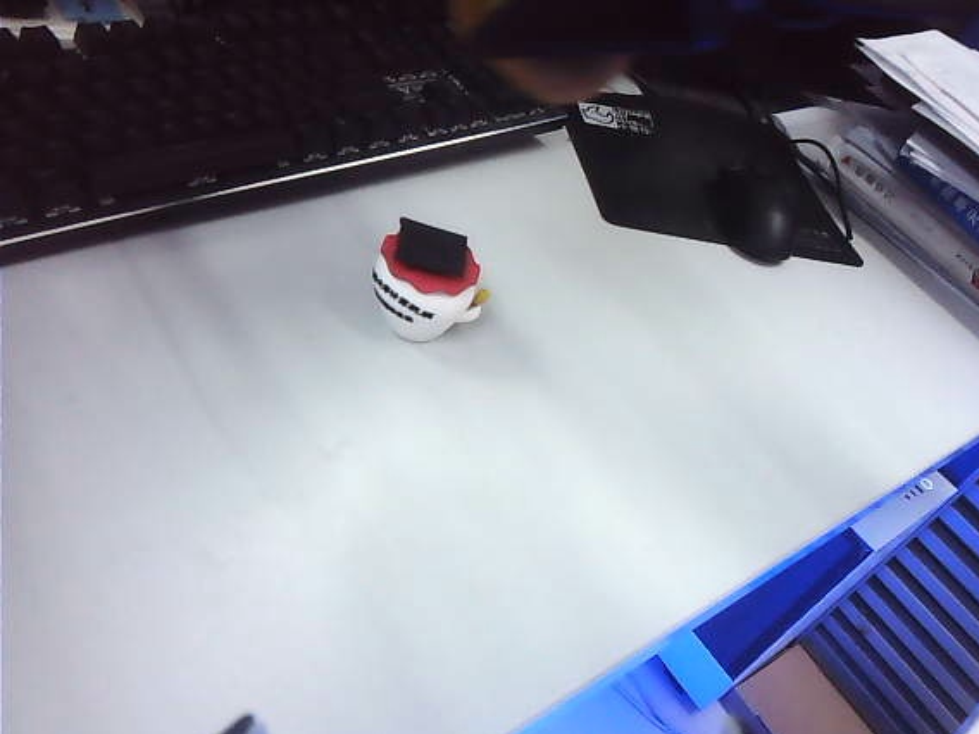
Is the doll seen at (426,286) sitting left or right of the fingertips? Left.
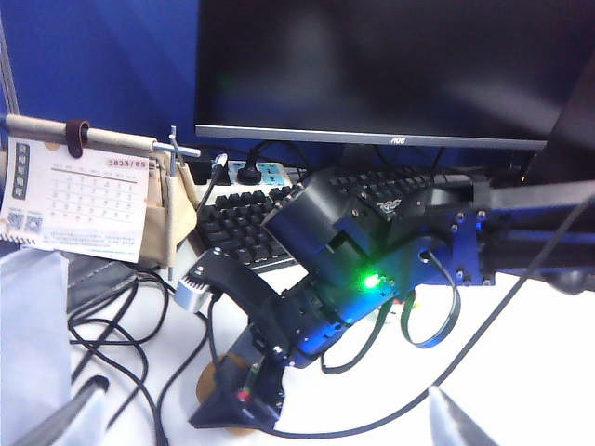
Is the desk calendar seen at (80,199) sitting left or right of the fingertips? Left.
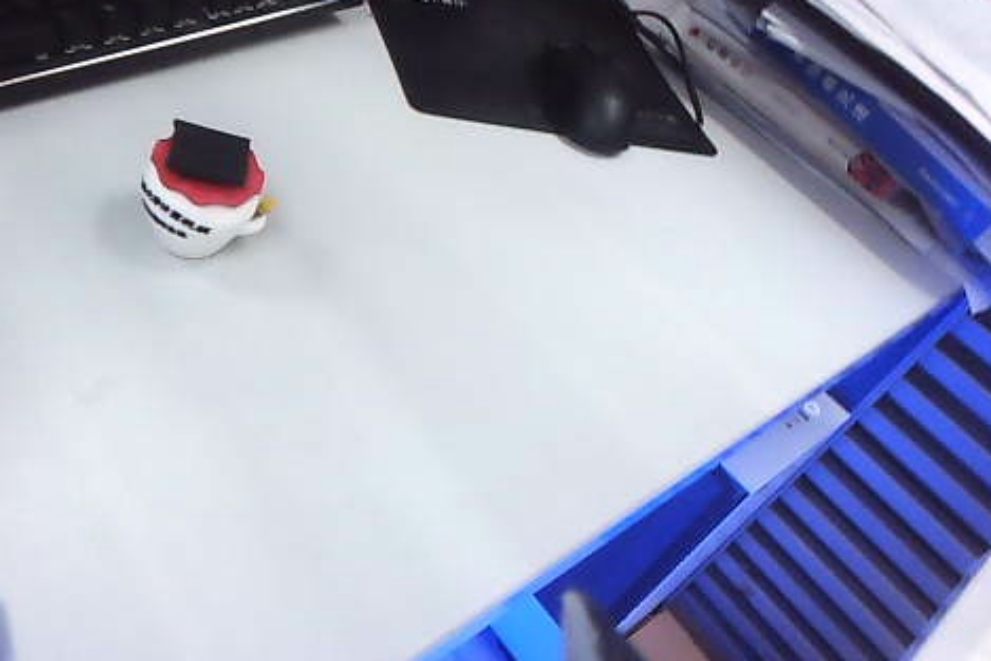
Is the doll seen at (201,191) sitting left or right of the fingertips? Left.
